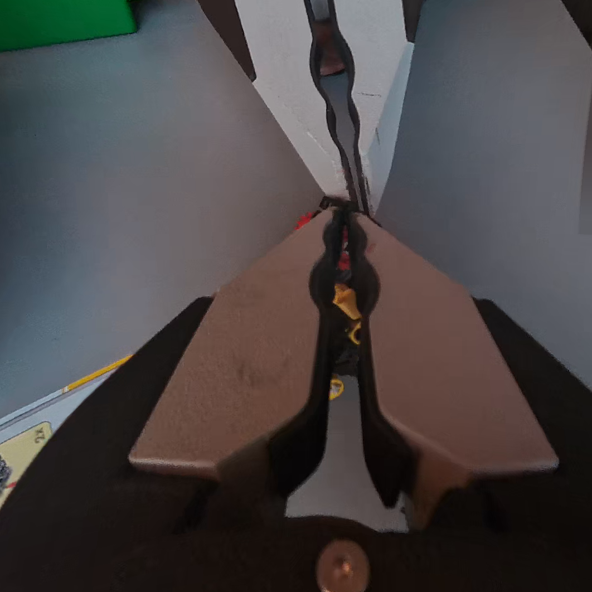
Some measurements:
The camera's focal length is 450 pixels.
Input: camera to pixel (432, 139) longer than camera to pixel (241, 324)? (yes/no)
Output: Yes
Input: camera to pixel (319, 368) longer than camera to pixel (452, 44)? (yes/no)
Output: No
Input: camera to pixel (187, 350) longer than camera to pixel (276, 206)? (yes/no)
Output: No
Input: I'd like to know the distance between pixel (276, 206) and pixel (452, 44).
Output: 16.3 cm
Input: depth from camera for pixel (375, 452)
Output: 7.7 cm
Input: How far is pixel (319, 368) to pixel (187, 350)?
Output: 2.5 cm
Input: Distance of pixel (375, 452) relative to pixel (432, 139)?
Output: 22.1 cm
